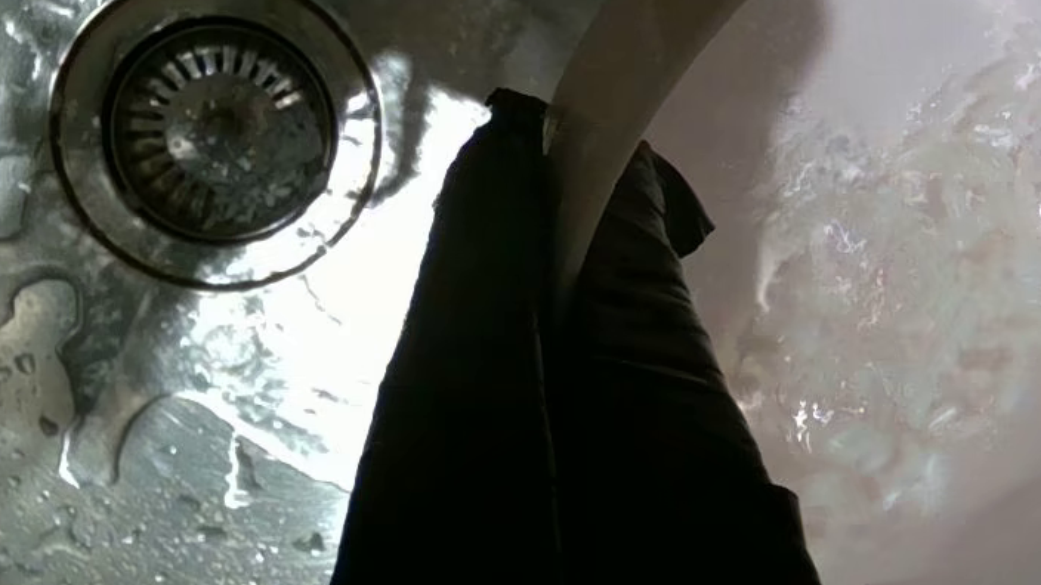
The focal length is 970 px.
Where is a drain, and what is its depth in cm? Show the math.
Pixel: (212, 99)
Endpoints: (52, 129), (380, 129)
Size in pixels = 380 - 52 = 328 px
Physical size ≈ 11.9 cm
Depth = focal length * physical size / size in pixels = 970 * 11.9 / 328 = 35.2 cm
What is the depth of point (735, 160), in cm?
16.3
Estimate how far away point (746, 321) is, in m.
0.171
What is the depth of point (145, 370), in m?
0.372
